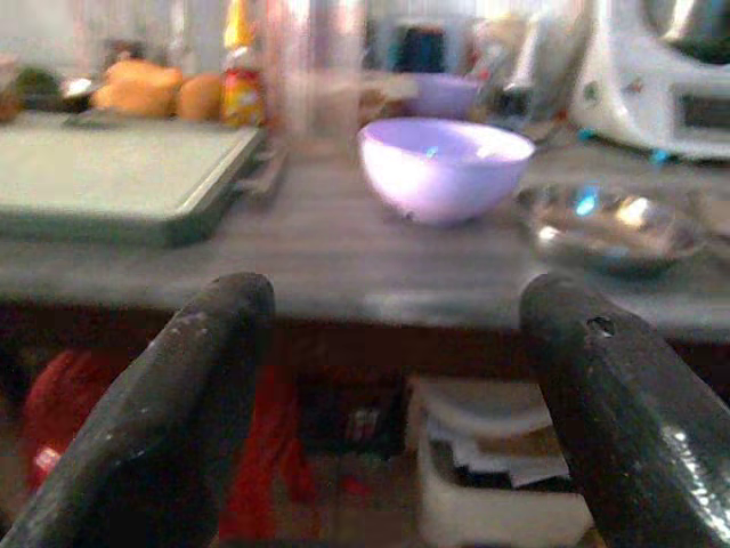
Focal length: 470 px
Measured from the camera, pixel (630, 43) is 65 cm away.
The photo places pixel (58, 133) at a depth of 47 cm.
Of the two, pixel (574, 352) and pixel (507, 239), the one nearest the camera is pixel (574, 352).
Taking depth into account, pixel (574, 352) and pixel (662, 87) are 72 cm apart.
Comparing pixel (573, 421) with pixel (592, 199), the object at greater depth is pixel (592, 199).
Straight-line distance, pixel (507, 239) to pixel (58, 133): 45 cm.
